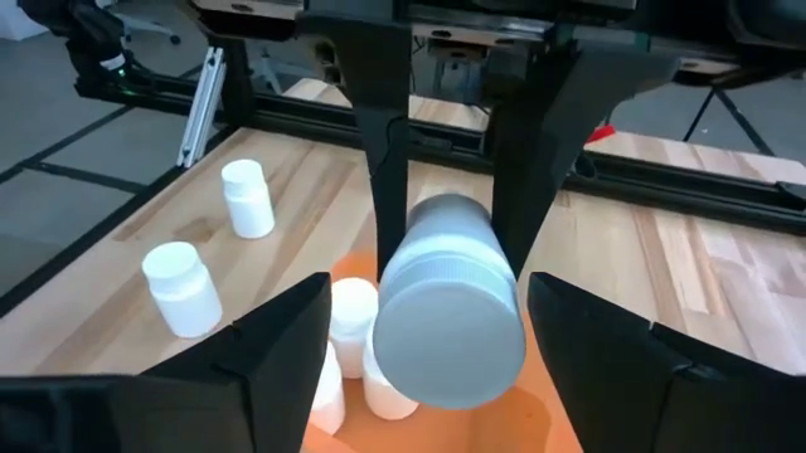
From this vantage point, how far off is the orange basket? Give it in cm. Reply in plain English. -> 28.1 centimetres.
Estimate the real-world distance between the white cap seen at x=242, y=174 and the orange basket seen at x=522, y=423. Give it in cm. Reply in plain English. -> 30.4 centimetres or so.
Estimate the white cap seen at x=242, y=174's real width, not how big it looks in the image. Give it in cm. Reply in plain English. -> About 3.3 centimetres, judging by the image.
